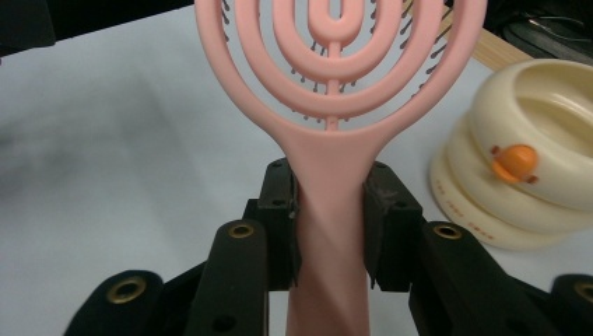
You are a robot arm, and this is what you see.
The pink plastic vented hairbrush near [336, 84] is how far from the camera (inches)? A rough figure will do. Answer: 3 inches
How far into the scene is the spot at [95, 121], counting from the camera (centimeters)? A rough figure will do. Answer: 28 centimeters
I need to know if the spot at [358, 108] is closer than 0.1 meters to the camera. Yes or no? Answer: yes
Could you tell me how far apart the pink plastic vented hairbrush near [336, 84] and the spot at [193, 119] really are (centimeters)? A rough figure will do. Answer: 24 centimeters
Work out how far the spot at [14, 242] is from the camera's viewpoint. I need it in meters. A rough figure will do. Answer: 0.21 meters
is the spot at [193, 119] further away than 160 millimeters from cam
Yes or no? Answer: yes
